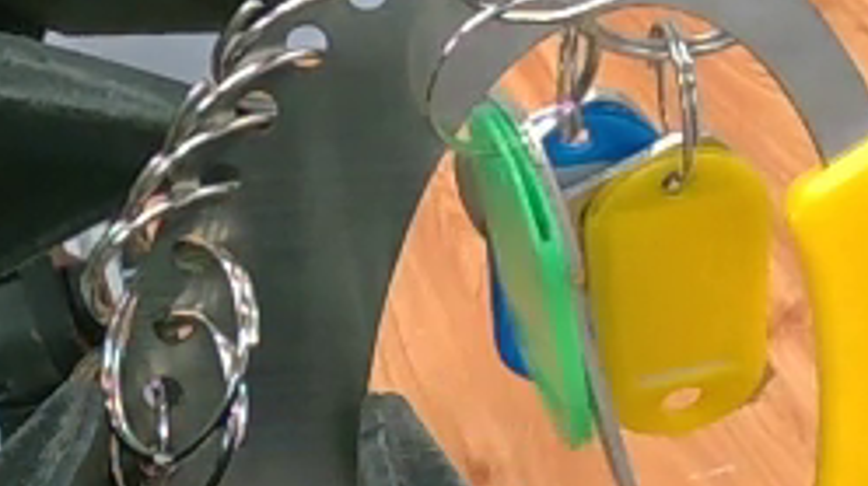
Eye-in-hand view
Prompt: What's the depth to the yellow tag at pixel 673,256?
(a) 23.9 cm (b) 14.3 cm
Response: b

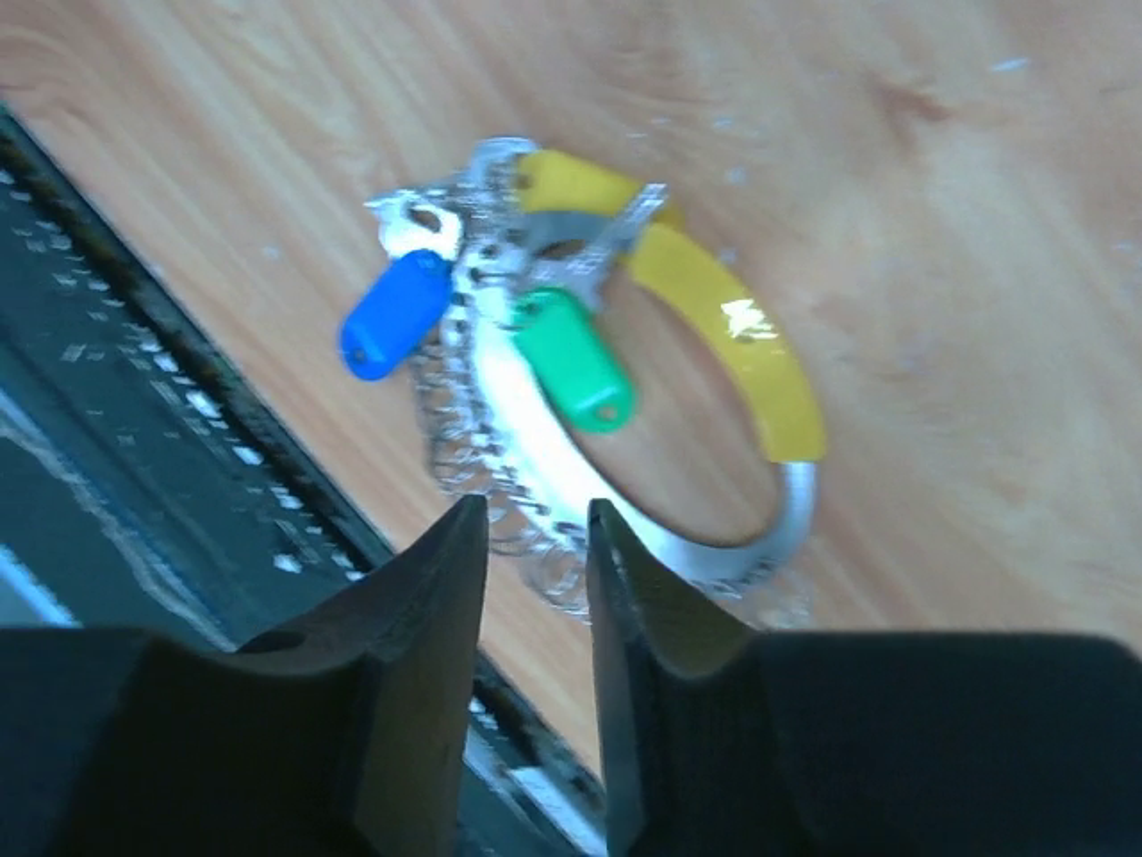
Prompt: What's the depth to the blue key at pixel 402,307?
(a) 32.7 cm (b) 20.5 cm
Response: b

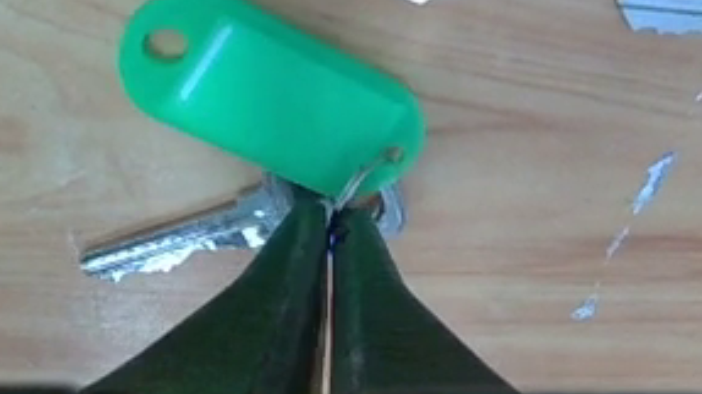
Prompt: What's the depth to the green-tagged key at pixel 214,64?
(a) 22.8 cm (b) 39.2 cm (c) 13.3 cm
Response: c

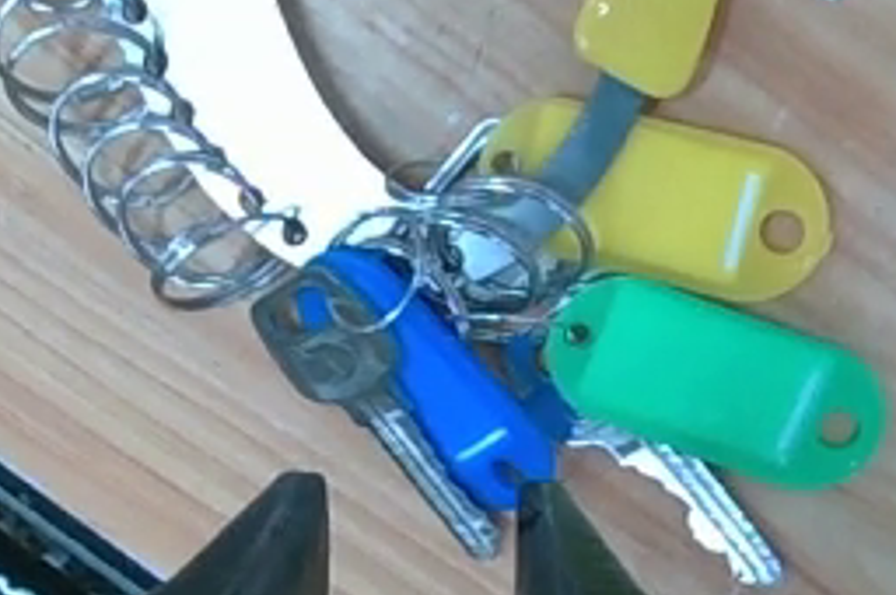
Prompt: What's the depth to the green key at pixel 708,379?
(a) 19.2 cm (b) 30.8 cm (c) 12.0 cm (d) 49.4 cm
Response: a

